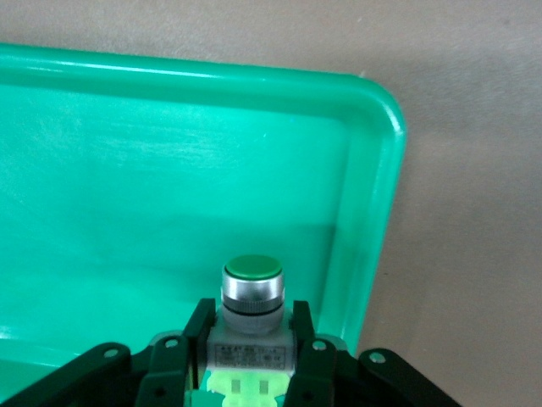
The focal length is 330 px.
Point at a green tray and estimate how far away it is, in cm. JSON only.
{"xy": [151, 170], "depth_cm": 18.9}
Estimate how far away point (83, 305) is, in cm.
23.1
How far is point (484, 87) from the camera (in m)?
0.16
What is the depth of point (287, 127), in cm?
17.4
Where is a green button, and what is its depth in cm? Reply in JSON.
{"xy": [252, 267], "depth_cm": 14.3}
